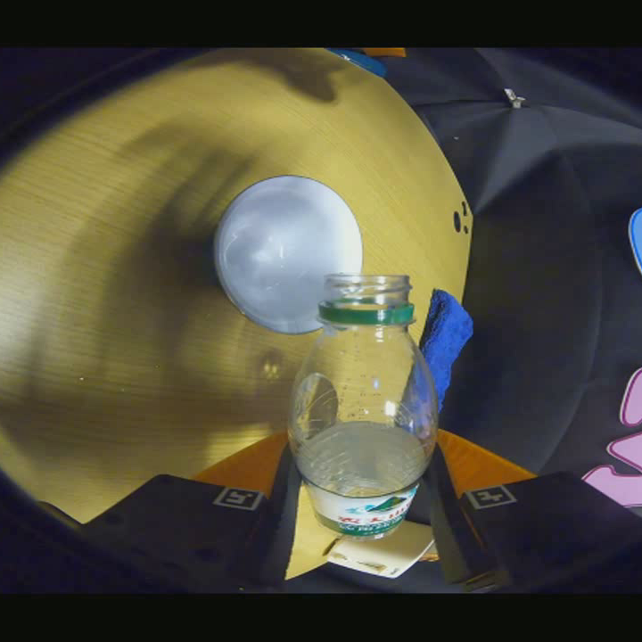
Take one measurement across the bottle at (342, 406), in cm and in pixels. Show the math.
Real size ≈ 5.5 cm
Endpoints: (291, 405), (436, 409)
Size in the image = √((436 - 291)² + (409 - 405)²) = 145 px
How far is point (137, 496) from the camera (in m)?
0.06
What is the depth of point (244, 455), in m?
0.11
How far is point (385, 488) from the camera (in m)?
0.10
